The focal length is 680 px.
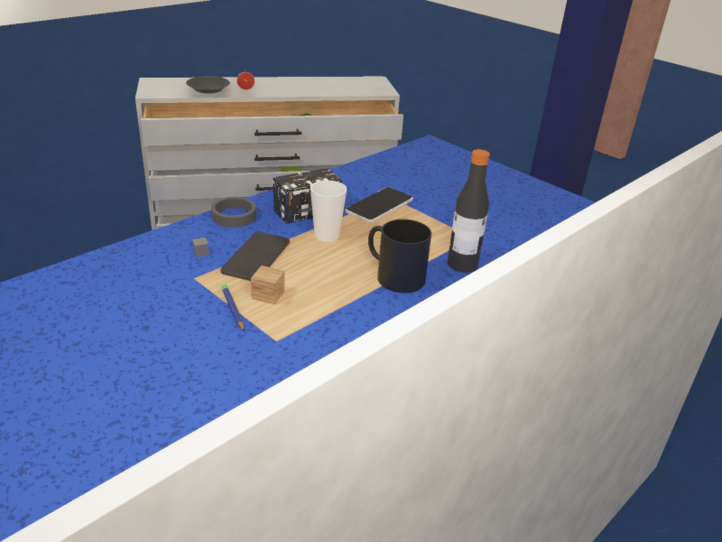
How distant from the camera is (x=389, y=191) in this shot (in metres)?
1.539

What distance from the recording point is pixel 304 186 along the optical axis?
54.24 inches

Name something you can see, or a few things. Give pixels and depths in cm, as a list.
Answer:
- mug (401,257): 117.5 cm
- marker (233,306): 113.2 cm
- block (267,285): 114.5 cm

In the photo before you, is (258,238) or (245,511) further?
(258,238)

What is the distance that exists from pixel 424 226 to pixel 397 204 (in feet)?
0.910

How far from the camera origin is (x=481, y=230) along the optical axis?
1.244 m

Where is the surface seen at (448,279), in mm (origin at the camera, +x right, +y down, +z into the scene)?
(164, 16, 1262)

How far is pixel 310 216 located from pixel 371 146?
3.281ft

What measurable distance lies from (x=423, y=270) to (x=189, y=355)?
43.1cm

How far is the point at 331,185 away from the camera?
134.4 cm

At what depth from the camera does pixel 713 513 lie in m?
1.616

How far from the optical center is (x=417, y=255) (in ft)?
3.858

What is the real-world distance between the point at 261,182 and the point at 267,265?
1.138 metres

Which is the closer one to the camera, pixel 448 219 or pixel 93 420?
pixel 93 420

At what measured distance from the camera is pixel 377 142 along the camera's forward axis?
7.729 ft

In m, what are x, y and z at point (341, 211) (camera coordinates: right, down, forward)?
(-0.038, -0.116, 1.324)

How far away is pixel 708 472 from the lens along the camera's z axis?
172.1 cm

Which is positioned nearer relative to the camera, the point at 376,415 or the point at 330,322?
the point at 376,415
